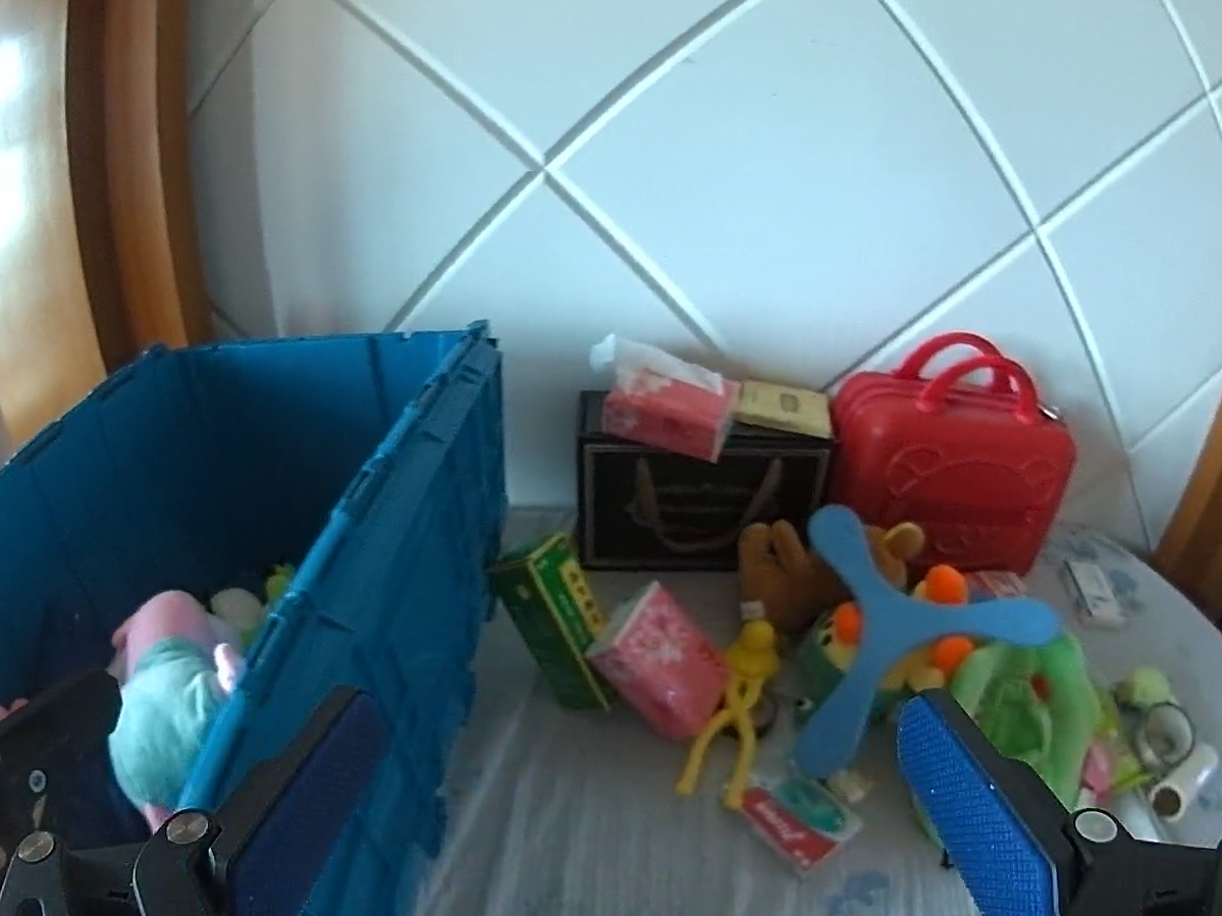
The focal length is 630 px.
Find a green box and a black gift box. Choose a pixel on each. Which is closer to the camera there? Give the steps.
Green box: at (551, 616), depth ≈ 52.0 cm
Black gift box: at (695, 484), depth ≈ 67.4 cm
Compare the depths: 52.0 < 67.4
Closer to the camera: green box
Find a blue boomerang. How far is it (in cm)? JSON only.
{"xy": [899, 639], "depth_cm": 49.2}
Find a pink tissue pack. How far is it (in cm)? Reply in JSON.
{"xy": [654, 668], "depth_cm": 51.4}
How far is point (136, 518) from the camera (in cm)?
48.4
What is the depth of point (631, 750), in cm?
53.6
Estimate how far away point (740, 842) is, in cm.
46.1
